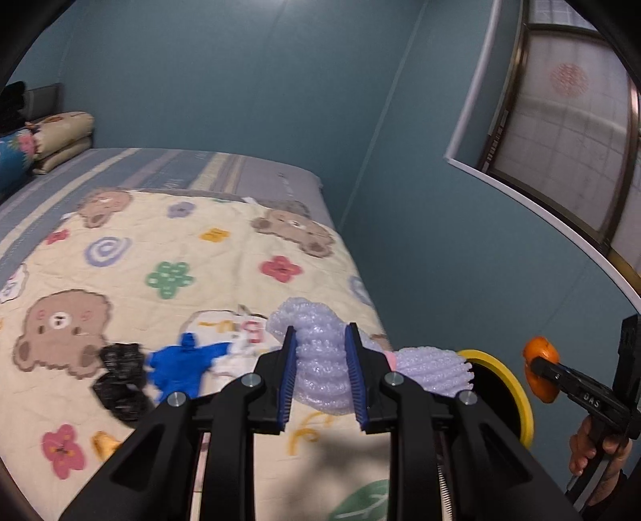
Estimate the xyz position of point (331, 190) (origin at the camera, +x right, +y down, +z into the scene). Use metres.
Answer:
(0.083, -0.581, 1.687)

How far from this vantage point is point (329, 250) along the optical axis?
623 millimetres

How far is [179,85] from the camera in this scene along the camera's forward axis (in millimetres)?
1037

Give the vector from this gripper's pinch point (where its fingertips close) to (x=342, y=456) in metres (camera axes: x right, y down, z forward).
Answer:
(0.028, 0.194, 0.112)

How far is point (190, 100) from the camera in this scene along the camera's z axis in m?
1.127

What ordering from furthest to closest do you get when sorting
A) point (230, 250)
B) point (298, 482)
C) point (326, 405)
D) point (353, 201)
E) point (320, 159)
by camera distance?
point (353, 201) > point (320, 159) > point (230, 250) > point (298, 482) > point (326, 405)

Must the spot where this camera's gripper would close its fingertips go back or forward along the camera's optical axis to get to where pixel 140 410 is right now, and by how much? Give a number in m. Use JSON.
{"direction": "forward", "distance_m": 0.062}

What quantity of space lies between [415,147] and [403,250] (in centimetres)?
52.2

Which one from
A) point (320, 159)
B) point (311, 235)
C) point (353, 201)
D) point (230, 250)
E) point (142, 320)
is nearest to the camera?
point (142, 320)

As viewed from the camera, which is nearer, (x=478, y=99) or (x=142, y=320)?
(x=142, y=320)

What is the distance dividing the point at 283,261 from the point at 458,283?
1.865 ft

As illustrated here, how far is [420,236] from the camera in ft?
3.110

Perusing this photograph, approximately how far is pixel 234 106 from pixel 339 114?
0.678 metres

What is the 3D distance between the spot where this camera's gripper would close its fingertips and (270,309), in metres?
0.305

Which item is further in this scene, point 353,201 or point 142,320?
point 353,201

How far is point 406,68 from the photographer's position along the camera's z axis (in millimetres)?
1110

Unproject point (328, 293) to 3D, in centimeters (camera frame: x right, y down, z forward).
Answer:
(1.7, 4.2, 49.1)

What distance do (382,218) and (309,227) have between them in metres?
0.719

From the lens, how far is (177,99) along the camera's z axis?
3.602ft

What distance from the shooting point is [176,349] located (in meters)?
0.276

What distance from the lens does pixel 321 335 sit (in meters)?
0.124

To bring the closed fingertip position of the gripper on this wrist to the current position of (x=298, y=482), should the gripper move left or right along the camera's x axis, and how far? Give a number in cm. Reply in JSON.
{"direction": "left", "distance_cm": 2.5}

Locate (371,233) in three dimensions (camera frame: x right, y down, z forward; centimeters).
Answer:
(29.2, -22.2, 138.3)

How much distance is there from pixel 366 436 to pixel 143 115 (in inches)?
77.84

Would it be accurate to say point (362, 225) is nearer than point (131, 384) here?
No

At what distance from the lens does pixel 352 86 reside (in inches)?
48.81

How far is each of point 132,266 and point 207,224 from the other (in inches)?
8.71
